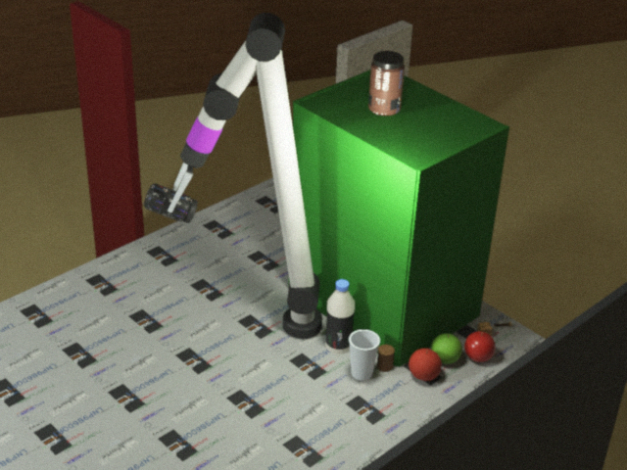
How long is the cup seen at (x=363, y=353) please (m)?
0.12
In the real world, how wide is the cup seen at (x=363, y=353) (m)?
0.06
Across, is the bottle seen at (x=339, y=319) bigger than 0.1 meters? Write 1 for yes and 0 for no.
0
In this picture, how far from the camera is the cup seen at (x=363, y=353) (m)?
2.52
